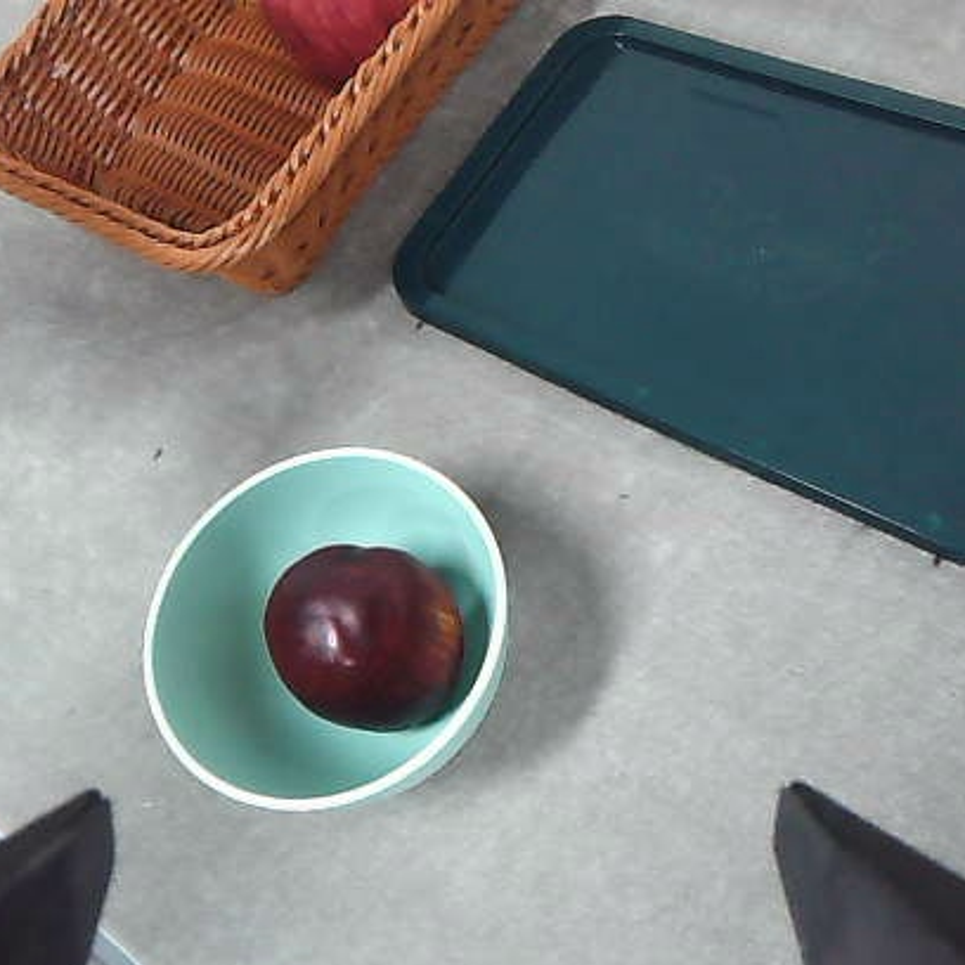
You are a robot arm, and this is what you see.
<question>Looking at the picture, what's the actual width of the dark maroon plum in centimetres?</question>
<answer>6.3 cm.</answer>
<question>Of the two, the dark maroon plum and the wicker basket, which one is farther back?</question>
<answer>The wicker basket.</answer>
<question>Where along the depth axis is the dark green tray, counting from the camera in centimetres?</question>
<answer>39.1 cm.</answer>
<question>Along the viewing direction, how far away is the mint-green bowl in centimetres?</question>
<answer>34.9 cm.</answer>
